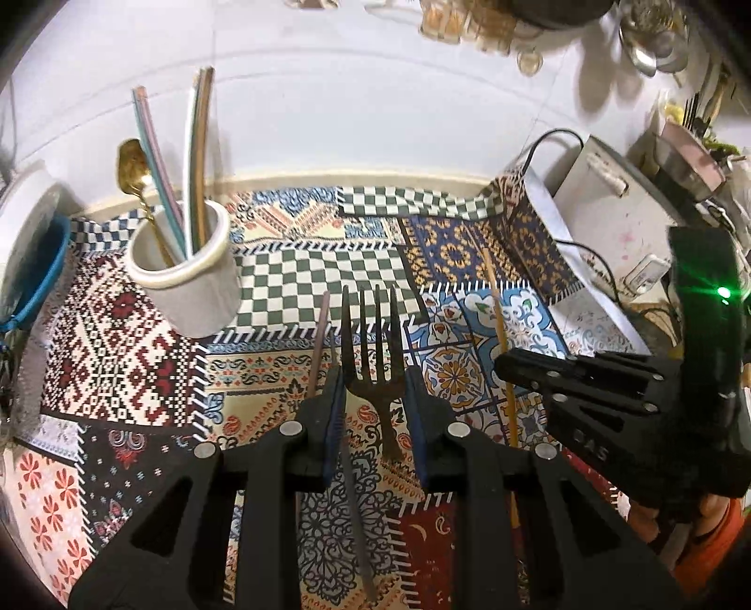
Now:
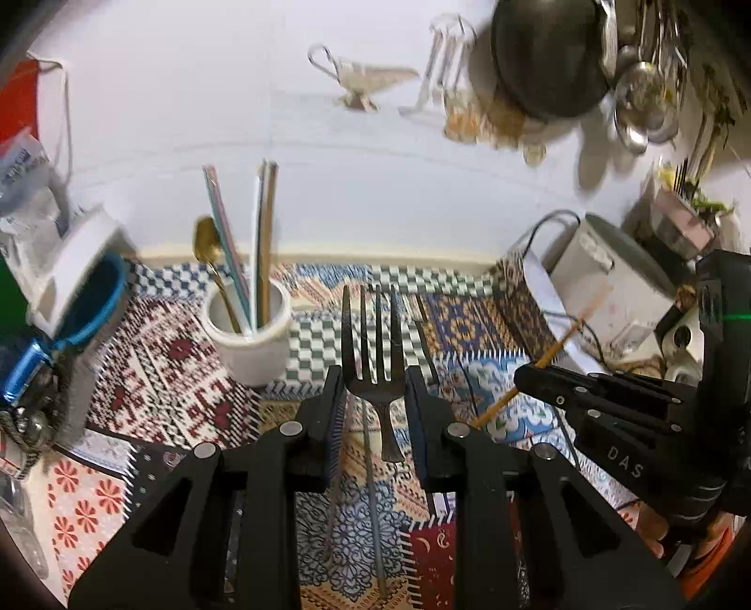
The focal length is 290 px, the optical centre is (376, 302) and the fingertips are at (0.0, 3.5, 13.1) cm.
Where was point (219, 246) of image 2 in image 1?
[148, 170]
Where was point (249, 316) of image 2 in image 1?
[185, 248]
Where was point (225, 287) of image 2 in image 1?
[155, 218]
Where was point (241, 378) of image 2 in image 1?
[185, 330]
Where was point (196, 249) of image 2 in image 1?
[120, 177]
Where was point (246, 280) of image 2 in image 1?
[180, 205]
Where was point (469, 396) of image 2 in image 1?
[468, 335]
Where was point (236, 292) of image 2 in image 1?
[167, 220]
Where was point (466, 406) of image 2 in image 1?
[464, 349]
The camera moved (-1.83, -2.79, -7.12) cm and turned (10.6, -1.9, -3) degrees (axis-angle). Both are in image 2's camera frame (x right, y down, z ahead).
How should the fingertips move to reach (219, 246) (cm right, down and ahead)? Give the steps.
Same point in image 1: (148, 170)
Lens distortion: too large to triangulate
Estimated depth ≈ 25.6 cm
Right of the camera ≈ -15.7 cm
Down from the camera ≈ -5.7 cm
Offset = (right, down, depth) − fingertips = (-15.7, -5.7, 25.6) − (0.0, 3.5, 13.1) = (-15.7, -9.2, 12.5) cm
Between the fingers? no
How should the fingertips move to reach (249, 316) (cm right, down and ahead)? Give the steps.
Same point in image 1: (185, 248)
Lens distortion: too large to triangulate
Estimated depth ≈ 28.2 cm
Right of the camera ≈ -13.2 cm
Down from the camera ≈ 1.4 cm
Offset = (right, down, depth) − fingertips = (-13.2, 1.4, 28.2) − (0.0, 3.5, 13.1) = (-13.2, -2.1, 15.1) cm
Between the fingers? no
